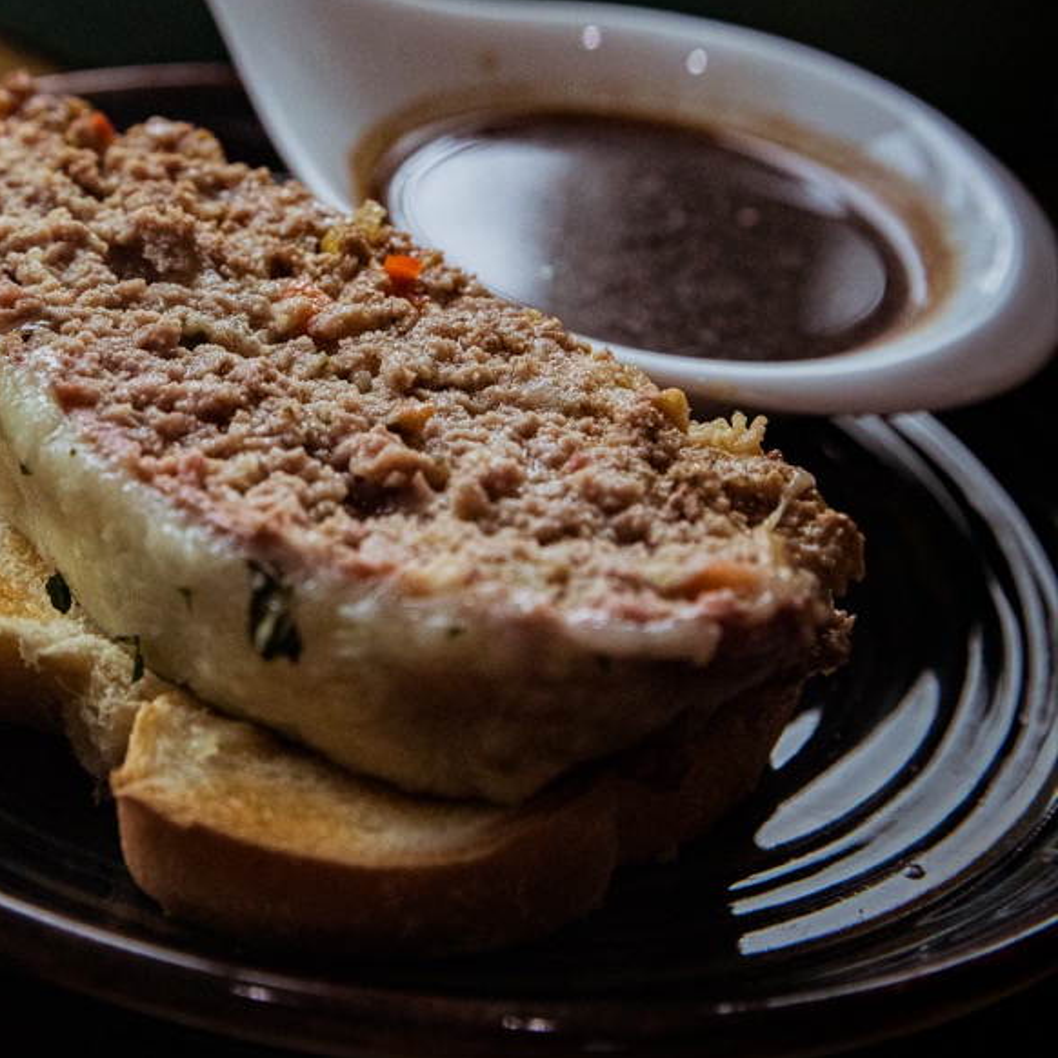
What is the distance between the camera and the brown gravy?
The depth is 53.5 cm.
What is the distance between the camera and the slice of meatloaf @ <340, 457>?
The depth is 42.3 cm.
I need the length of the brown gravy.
around 9.1 cm
